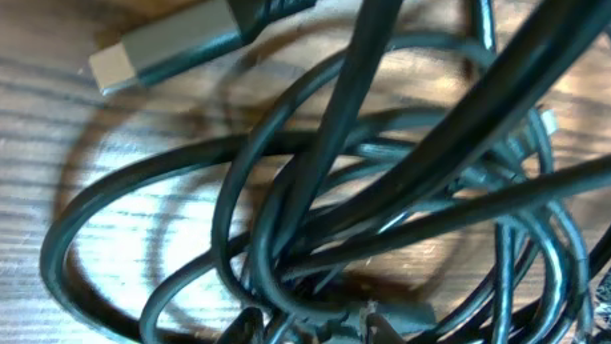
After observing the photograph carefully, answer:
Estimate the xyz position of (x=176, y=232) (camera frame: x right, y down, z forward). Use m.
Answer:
(-0.032, 0.015, 0.110)

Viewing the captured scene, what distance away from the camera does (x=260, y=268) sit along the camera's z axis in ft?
0.31

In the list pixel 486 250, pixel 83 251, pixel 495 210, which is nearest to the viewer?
pixel 495 210

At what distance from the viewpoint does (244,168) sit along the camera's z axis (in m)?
0.09

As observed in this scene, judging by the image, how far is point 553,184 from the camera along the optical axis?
2.96 inches

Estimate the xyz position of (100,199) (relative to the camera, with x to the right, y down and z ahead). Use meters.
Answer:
(-0.046, 0.006, 0.097)

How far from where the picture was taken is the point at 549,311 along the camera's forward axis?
0.12 metres

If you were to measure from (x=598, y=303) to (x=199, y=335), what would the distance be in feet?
0.42

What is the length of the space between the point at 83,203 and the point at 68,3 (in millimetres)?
42

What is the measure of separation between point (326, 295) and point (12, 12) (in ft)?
0.33

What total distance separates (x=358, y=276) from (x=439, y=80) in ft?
0.21

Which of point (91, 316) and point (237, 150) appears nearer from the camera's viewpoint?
point (237, 150)

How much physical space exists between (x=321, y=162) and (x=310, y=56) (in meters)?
0.03

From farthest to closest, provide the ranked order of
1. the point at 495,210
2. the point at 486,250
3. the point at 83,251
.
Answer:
the point at 486,250, the point at 83,251, the point at 495,210

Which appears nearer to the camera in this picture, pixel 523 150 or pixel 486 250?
pixel 523 150

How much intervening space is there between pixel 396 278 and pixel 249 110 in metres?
0.07

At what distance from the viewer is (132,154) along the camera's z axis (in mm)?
97

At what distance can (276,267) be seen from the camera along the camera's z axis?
0.10 metres

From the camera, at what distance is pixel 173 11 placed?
0.272 ft

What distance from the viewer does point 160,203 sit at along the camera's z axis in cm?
10.4

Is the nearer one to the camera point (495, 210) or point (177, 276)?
point (495, 210)

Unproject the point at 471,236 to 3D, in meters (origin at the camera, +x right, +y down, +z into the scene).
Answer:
(0.053, 0.021, 0.135)

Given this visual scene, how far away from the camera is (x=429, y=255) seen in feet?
0.44
